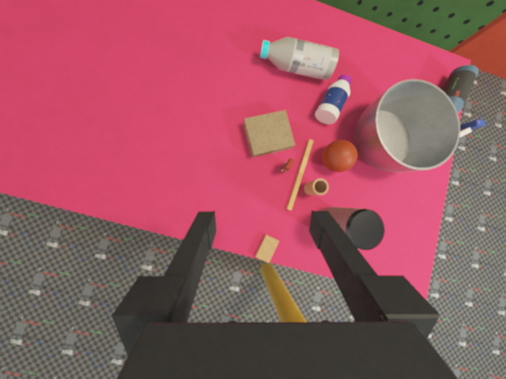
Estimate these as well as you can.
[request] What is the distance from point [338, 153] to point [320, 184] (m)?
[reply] 0.069 m.
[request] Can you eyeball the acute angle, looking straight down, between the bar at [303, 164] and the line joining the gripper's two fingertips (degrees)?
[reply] 71 degrees.
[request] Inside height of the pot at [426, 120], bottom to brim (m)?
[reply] 0.086 m.
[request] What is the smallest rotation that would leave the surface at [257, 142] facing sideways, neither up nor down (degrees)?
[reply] 90 degrees.
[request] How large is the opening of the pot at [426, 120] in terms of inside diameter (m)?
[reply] 0.167 m.
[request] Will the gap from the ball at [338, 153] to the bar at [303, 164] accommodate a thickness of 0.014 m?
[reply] Yes.
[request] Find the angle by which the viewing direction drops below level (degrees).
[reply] 83 degrees.
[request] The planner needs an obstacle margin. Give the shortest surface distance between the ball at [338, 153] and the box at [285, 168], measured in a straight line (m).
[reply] 0.067 m.
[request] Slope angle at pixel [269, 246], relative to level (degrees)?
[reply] 0 degrees.
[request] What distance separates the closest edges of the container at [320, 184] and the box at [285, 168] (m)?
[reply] 0.053 m.
